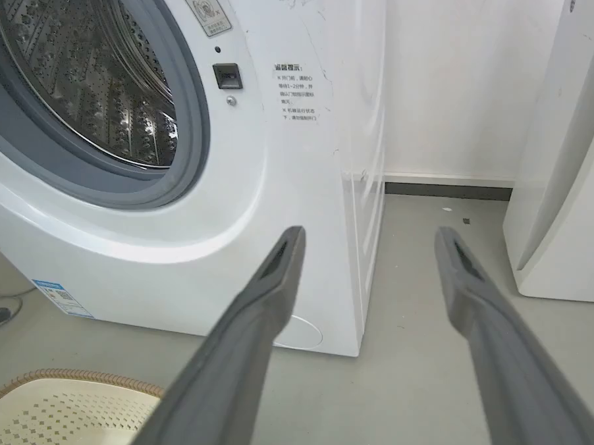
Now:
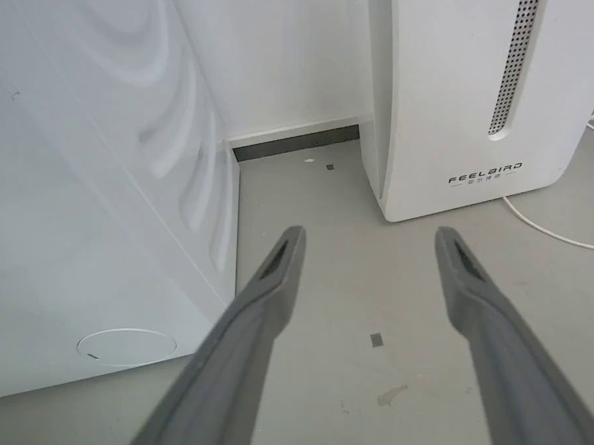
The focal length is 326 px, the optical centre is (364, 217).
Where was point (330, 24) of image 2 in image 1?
[510, 98]
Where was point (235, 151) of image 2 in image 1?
[386, 184]
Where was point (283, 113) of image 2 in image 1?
[439, 163]
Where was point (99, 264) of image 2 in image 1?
[312, 265]
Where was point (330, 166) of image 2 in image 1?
[466, 220]
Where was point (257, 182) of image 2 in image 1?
[394, 216]
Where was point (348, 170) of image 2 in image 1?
[484, 229]
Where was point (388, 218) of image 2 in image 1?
[521, 290]
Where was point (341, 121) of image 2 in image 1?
[494, 181]
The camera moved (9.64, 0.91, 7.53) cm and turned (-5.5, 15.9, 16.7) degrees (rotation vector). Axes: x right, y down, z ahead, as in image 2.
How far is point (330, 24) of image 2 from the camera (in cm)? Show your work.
In image 1: (510, 98)
Lens distortion: small
With the camera's turn undone = (510, 98) rotated by (5.5, -15.9, -16.7) degrees = (374, 47)
Parallax in x = 374 - 330 = 44 px
Pixels from centre = 374 - 364 = 10 px
Depth = (focal length * move right - pixels from centre * move ahead) / parallax = (326 * 9.64 - 10 * 7.53) / 44 = (3142.64 - 75.3) / 44 = 3067.34 / 44 = 69.7 cm
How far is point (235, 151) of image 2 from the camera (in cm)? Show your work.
In image 1: (386, 184)
Lens distortion: small
With the camera's turn undone = (386, 184) rotated by (5.5, -15.9, -16.7) degrees = (280, 159)
Parallax in x = 280 - 235 = 45 px
Pixels from centre = 280 - 364 = -84 px
Depth = (focal length * move right - pixels from centre * move ahead) / parallax = (326 * 9.64 - (-84) * 7.53) / 45 = (3142.64 - (-632.52)) / 45 = 3775.16 / 45 = 83.9 cm
